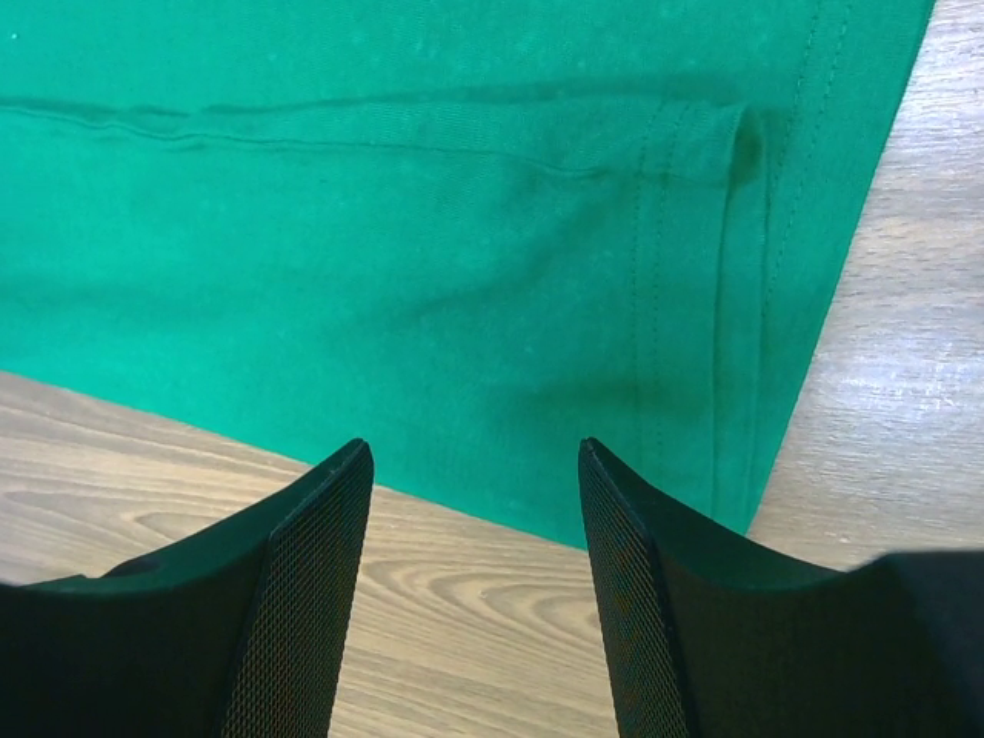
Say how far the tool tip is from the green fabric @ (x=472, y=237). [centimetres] 6.3
